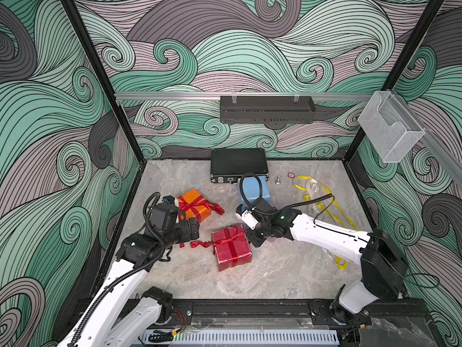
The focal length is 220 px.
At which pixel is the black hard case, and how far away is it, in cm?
(232, 164), 116.1 cm
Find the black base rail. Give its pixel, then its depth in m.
(196, 308), 0.769 m
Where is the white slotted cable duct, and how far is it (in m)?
(296, 336), 0.708 m
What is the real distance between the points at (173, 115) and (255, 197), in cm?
57.1
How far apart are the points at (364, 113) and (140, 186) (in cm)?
112.7
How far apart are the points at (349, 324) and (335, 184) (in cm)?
64.6
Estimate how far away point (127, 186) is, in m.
1.134
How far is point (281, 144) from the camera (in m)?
1.212
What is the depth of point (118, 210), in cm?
105.1
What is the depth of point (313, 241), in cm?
54.8
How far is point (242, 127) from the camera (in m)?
1.120
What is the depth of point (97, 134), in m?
0.893
